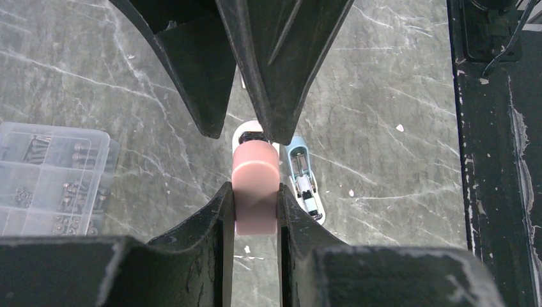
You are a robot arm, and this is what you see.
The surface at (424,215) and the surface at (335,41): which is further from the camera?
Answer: the surface at (335,41)
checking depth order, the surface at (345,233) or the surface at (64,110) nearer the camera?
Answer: the surface at (345,233)
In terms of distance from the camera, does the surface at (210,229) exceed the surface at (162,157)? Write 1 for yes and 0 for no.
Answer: 0
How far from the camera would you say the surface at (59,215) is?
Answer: approx. 308 mm
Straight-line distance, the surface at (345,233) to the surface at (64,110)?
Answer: approx. 412 mm
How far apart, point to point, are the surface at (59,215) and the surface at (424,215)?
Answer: approx. 422 mm
